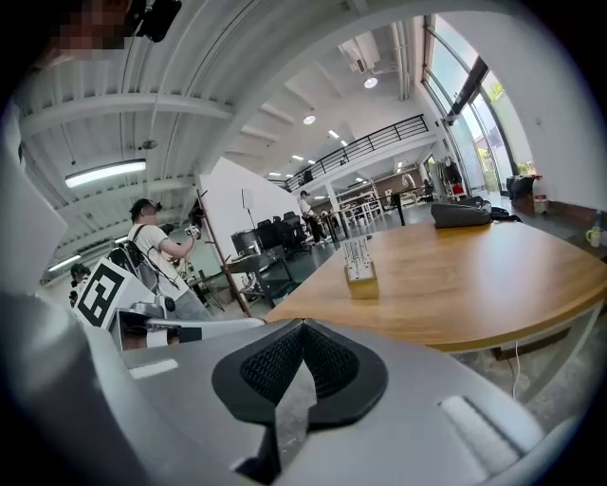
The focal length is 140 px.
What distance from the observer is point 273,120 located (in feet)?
13.806

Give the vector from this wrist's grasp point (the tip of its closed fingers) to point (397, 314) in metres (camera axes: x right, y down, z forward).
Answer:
(0.209, 0.094, 0.152)

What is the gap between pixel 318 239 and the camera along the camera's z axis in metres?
4.431

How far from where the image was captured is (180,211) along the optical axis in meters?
3.443

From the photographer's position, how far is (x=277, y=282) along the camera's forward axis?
6.409 ft

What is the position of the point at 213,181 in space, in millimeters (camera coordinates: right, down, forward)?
(-1909, -1364, 2591)

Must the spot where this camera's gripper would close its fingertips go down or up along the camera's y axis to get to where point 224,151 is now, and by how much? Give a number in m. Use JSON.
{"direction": "up", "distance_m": 1.629}

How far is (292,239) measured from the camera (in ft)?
11.508

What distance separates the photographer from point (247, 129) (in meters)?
4.194

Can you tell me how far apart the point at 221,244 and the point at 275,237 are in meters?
1.268

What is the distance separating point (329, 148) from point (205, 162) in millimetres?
5578

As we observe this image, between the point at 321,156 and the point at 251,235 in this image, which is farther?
the point at 321,156

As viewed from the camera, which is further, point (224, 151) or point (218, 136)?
point (224, 151)

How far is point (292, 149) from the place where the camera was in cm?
546.1

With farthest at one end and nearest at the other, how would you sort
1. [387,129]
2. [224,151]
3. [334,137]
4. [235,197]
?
[334,137] → [387,129] → [235,197] → [224,151]

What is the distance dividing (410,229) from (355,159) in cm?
584.4

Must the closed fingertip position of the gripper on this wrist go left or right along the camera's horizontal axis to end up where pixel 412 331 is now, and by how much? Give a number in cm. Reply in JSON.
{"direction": "right", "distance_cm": 20.5}

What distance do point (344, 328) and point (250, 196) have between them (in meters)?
3.069

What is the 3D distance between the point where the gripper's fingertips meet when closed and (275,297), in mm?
1666

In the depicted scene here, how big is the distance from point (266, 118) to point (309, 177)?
10.563 ft

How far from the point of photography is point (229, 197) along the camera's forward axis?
292.5 cm

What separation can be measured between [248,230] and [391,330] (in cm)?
335.6

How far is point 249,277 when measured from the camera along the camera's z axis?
6.676 ft

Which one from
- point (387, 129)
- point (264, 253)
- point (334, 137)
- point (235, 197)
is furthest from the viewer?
point (334, 137)

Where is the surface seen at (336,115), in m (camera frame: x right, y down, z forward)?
(1.303, -5.305, 4.538)

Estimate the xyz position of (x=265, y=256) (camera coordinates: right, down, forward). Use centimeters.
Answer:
(-44.5, 12.2, 160.0)
